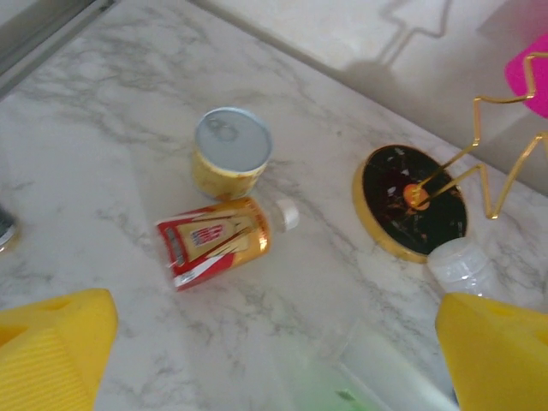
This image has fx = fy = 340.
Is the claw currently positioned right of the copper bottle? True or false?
True.

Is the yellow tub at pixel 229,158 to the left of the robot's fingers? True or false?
True.

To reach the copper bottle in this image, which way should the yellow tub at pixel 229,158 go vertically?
Down.

